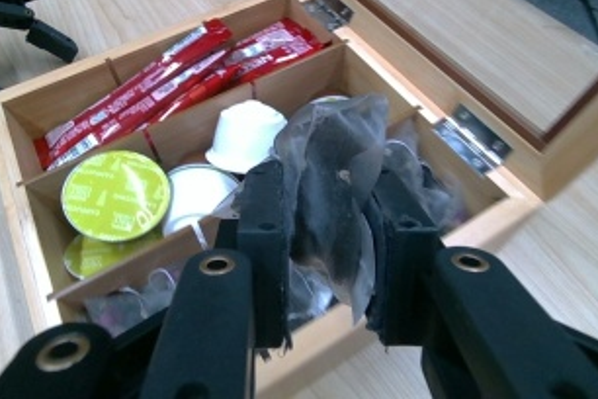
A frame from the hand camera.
Prompt: Which of the lid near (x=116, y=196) or the cup has the larger y coordinate if y increases upward in the image?
Response: the cup

Prompt: Which direction, right or left, must x grow across the image so that the cup gets a larger x than the lid?
Response: right

Prompt: From this camera angle, which side of the lid should you avoid searching to find the cup: left or right?
Response: left

